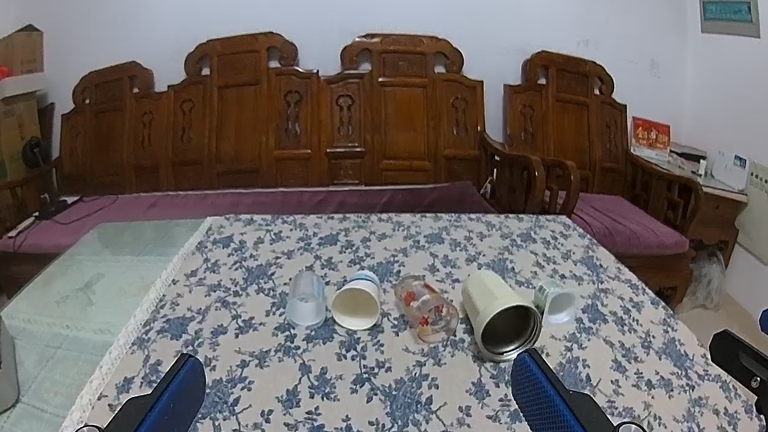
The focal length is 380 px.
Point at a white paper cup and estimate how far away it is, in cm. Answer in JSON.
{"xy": [357, 303], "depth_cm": 53.5}
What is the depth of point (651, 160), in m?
1.38
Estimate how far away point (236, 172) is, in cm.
155.5
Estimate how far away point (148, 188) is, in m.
1.57
